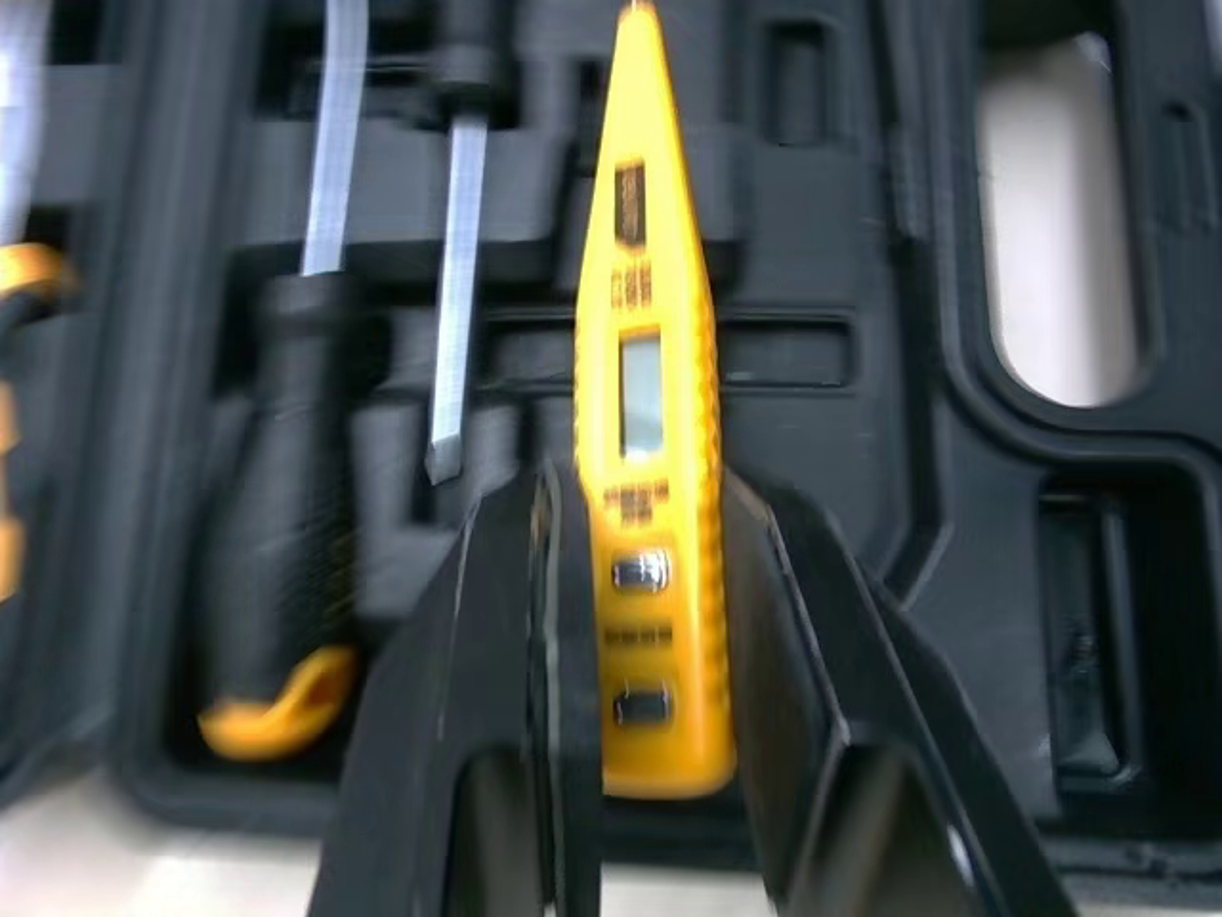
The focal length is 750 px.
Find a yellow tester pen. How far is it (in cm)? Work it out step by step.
Pixel: (650, 383)
Endpoints: (575, 404), (716, 397)
Span in pixels = sqrt((716 - 575)^2 + (404 - 397)^2) = 141 px
Physical span: about 1.8 cm
Depth = focal length * physical span / span in pixels = 750 * 1.8 / 141 = 9.6 cm
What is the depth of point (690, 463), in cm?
9.2
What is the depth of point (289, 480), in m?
0.12
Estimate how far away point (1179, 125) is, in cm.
13.2
